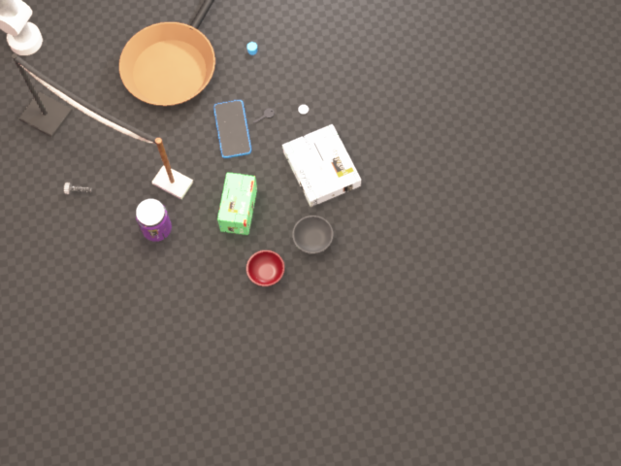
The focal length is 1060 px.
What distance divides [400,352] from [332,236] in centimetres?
31.4

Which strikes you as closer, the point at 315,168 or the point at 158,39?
the point at 315,168

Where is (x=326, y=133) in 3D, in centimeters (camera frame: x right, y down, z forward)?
(3.9, -24.2, 256.5)

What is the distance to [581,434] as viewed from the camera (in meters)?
2.31

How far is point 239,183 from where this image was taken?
8.139 ft

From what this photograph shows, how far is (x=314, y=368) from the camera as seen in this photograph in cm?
238.3

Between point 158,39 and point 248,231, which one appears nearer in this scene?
point 248,231

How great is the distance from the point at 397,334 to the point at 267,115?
0.65 metres

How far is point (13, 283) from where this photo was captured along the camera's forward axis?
2.48 m

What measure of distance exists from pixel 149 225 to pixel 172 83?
1.428 ft

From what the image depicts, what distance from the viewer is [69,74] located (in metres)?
2.69

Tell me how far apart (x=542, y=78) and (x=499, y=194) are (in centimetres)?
34.5

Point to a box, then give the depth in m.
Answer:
[237,204], 2.461 m

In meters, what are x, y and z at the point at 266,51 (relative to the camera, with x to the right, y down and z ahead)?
(-0.113, -0.463, 2.699)

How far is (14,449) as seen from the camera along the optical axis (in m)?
2.33

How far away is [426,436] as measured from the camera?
232.0 centimetres

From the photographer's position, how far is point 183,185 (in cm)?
254.5

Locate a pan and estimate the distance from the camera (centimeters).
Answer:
[168, 61], 269.0 centimeters
